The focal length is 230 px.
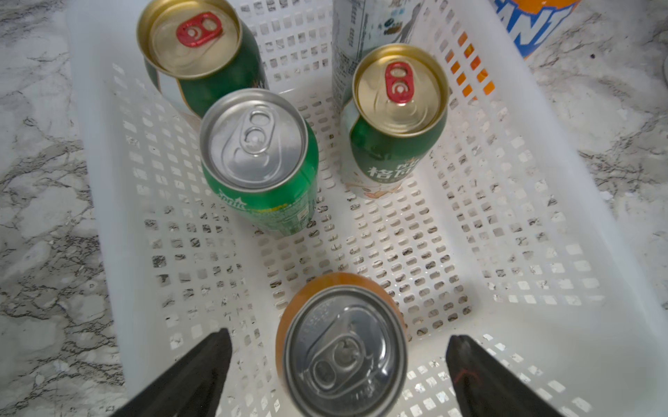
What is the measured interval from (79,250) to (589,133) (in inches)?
21.36

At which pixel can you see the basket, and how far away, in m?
(122,288), 0.113 m

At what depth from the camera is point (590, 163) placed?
26.0cm

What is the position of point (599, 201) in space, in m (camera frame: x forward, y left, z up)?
(0.138, -0.155, 0.007)

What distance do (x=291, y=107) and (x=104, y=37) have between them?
0.140 meters

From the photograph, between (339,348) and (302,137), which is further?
(302,137)

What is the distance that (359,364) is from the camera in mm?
102

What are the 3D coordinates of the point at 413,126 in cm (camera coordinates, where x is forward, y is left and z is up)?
(12.8, -4.2, 4.4)

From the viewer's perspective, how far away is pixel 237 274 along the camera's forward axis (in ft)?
0.689

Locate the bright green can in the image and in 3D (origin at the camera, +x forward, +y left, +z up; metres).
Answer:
(258, 151), at (0.116, 0.039, 0.028)

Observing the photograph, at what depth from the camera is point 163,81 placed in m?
0.128

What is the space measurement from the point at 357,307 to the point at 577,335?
0.517 ft

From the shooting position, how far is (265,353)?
0.670ft

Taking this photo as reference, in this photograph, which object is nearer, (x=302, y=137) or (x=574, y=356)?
(x=302, y=137)

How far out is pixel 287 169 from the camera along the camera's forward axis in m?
0.118

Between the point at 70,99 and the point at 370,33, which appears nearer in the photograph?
the point at 370,33

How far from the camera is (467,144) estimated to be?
0.633ft

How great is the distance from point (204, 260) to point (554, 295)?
0.251 m

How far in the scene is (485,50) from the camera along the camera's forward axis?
0.160m
